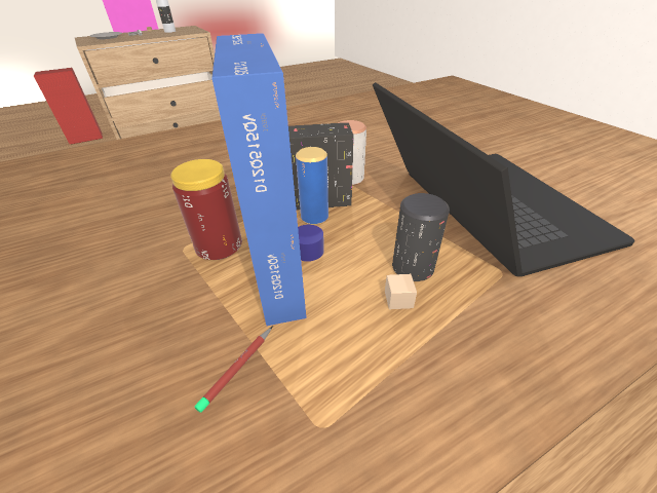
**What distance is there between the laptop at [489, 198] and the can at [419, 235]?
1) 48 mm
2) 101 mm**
2

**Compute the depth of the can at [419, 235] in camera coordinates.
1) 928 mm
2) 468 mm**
2

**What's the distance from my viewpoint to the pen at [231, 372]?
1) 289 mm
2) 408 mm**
2

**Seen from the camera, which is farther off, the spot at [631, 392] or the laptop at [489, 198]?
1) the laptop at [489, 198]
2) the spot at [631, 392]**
2

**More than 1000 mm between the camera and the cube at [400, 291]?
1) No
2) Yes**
1

